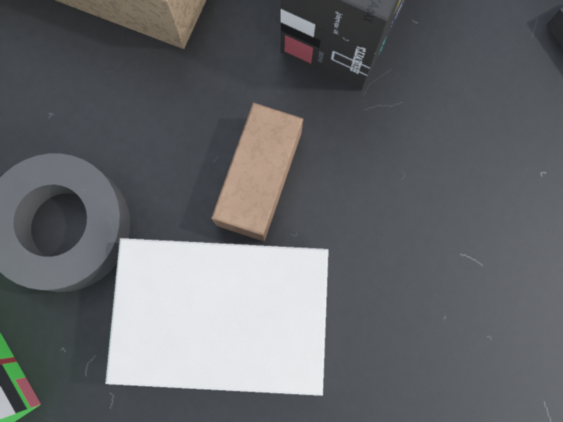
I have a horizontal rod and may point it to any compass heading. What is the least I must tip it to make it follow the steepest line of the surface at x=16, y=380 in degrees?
90°

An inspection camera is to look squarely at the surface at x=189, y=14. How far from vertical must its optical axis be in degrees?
90°

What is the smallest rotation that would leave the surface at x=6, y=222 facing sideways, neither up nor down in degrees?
90°

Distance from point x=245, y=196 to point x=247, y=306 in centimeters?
4.8 centimeters

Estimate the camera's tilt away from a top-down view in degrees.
10°

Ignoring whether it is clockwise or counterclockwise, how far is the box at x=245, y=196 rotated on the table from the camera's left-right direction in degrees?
72°

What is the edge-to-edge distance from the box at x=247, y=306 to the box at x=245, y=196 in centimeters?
0.5 centimeters

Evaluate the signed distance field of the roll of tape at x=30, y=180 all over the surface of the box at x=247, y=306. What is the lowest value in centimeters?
0.5 centimeters

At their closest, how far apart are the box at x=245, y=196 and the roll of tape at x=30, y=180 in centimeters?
4.0 centimeters

